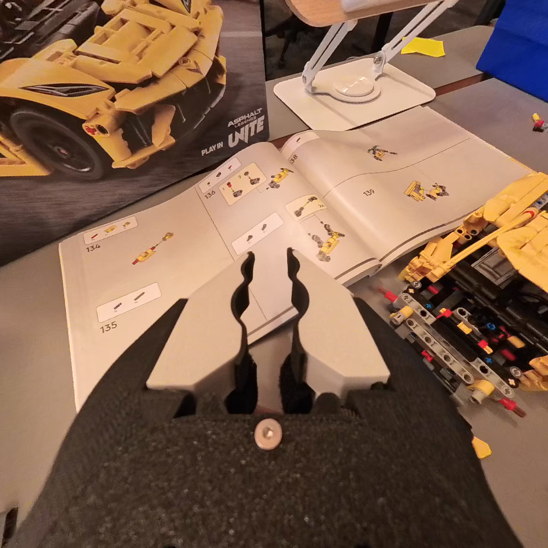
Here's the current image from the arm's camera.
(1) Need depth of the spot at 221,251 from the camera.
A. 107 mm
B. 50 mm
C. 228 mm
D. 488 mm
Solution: C
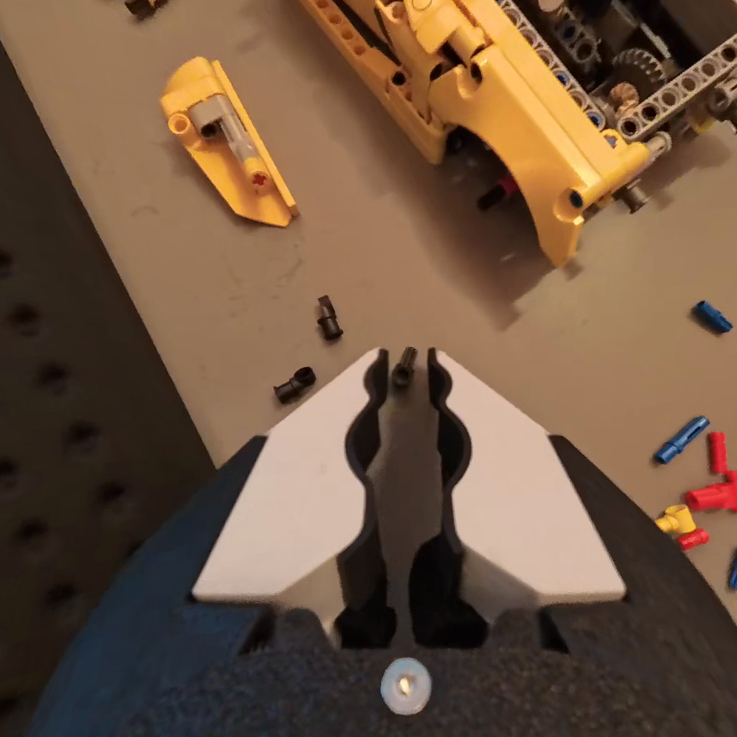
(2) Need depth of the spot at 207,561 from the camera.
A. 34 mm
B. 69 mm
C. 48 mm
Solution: B
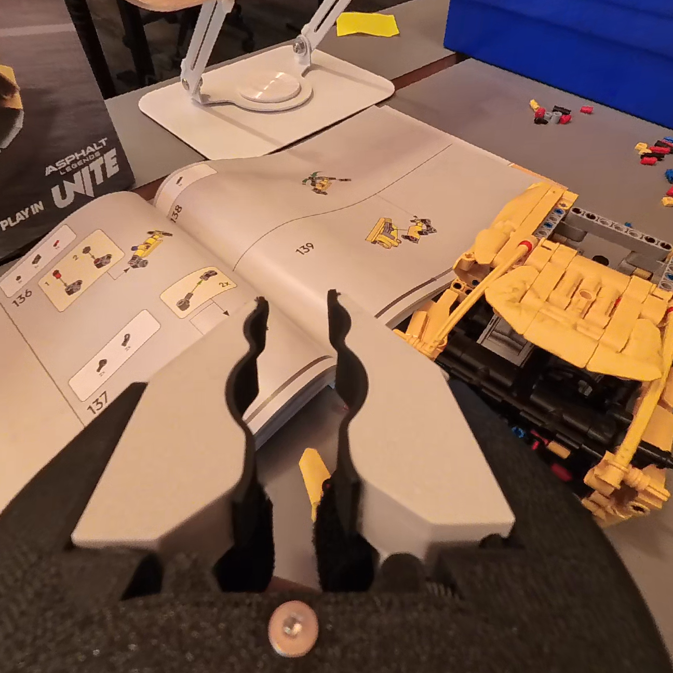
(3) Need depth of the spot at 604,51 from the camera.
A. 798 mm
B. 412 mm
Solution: B
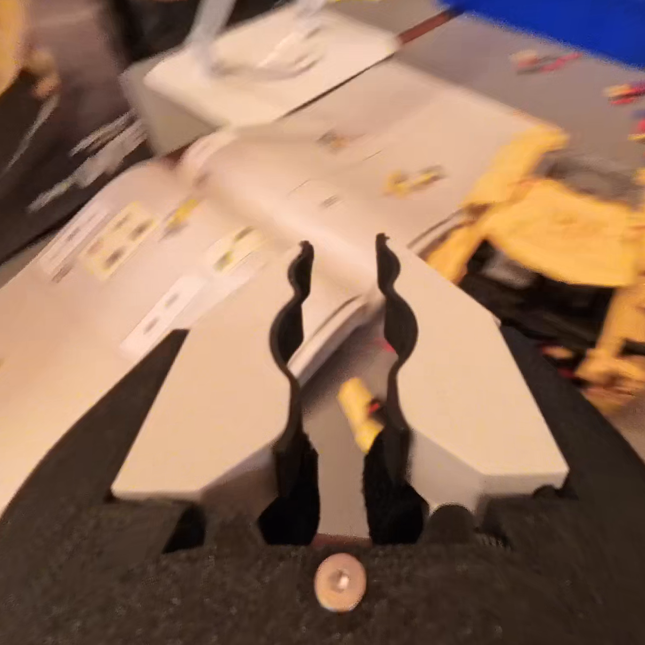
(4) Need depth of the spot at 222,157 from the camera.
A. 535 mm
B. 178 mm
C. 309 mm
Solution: C
